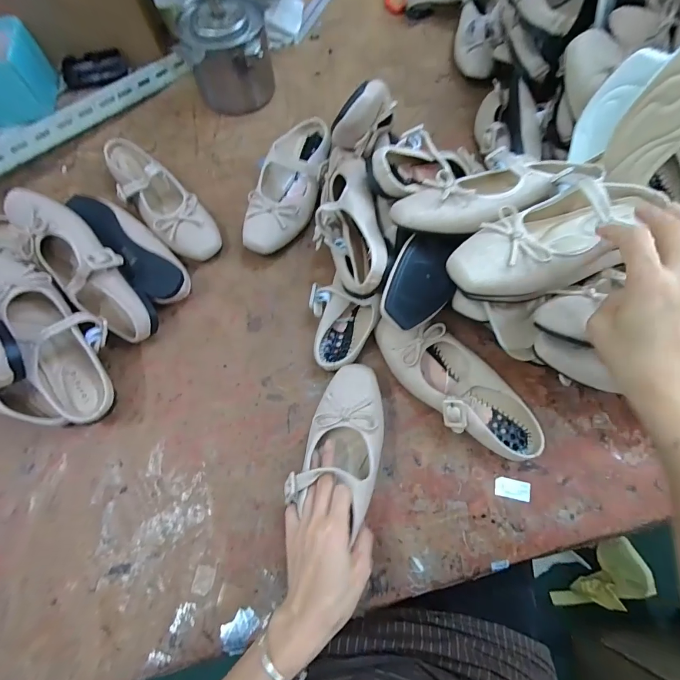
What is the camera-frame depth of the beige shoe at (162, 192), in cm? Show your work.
Edge pixels: (105, 144), (216, 255)
Physical size across the line of sight ~ 23.4 cm
Apparent size = sqrt((216 - 105)**2 + (255 - 144)**2) = 157 px
Focal length ~ 370 px
Depth = focal length * physical size / apparent size = 370 * 23.4 / 157 = 55.1 cm
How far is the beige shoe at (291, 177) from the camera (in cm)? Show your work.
Edge pixels: (304, 120), (267, 255)
Physical size across the line of sight ~ 21.2 cm
Apparent size = sqrt((304 - 267)**2 + (255 - 120)**2) = 140 px
Depth = focal length * physical size / apparent size = 370 * 21.2 / 140 = 56.0 cm
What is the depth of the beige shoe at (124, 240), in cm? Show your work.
Edge pixels: (84, 195), (180, 301)
Physical size across the line of sight ~ 19.8 cm
Apparent size = sqrt((180 - 84)**2 + (301 - 195)**2) = 143 px
Depth = focal length * physical size / apparent size = 370 * 19.8 / 143 = 51.2 cm
